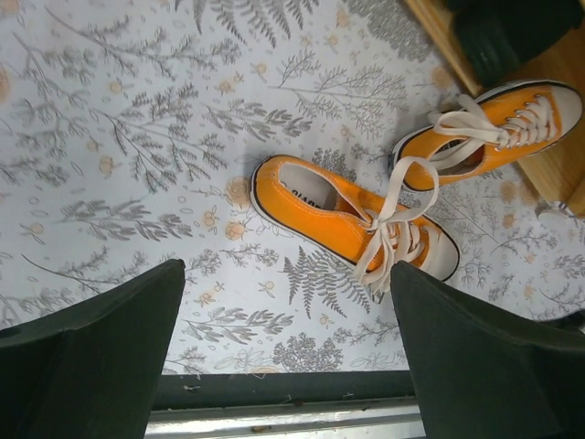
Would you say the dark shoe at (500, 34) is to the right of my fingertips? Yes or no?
Yes
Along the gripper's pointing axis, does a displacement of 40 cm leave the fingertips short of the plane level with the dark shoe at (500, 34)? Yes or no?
No
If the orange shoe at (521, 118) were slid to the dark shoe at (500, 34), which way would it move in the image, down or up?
up
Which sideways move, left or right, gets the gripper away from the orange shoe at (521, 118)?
left
